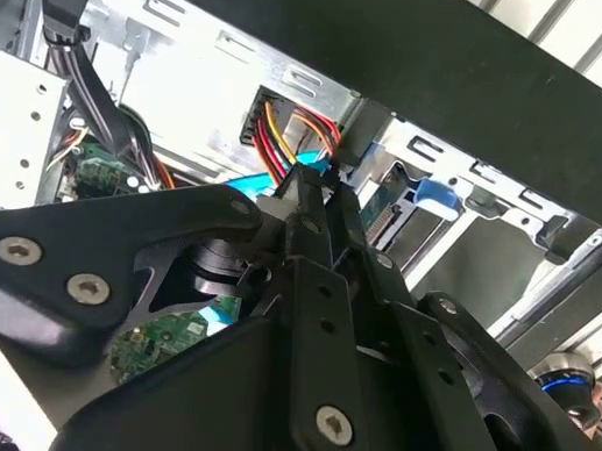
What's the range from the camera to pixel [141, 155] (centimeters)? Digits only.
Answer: 26
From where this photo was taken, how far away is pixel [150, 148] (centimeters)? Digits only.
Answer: 26
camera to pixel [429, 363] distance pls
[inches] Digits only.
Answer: 3
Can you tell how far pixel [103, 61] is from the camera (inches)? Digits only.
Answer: 10
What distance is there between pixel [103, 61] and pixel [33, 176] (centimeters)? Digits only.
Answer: 10
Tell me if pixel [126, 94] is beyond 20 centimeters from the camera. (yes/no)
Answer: yes
